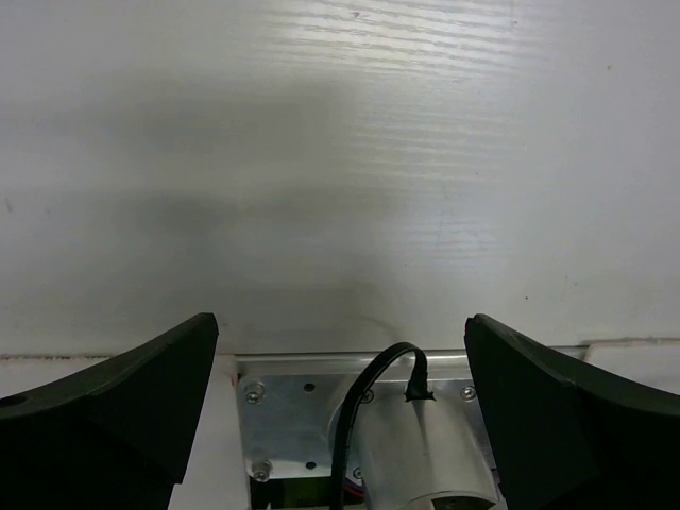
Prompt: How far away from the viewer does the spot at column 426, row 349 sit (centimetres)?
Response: ~24.1 cm

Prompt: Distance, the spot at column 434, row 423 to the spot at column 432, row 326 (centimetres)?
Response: ~5.2 cm

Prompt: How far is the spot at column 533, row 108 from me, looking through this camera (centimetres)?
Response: ~19.3 cm

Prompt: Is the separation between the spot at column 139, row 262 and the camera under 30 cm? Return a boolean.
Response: true

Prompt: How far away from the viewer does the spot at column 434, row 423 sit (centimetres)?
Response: ~20.8 cm

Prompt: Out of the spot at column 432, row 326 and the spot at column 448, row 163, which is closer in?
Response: the spot at column 448, row 163

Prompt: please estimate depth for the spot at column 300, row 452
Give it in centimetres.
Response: ~22.0 cm

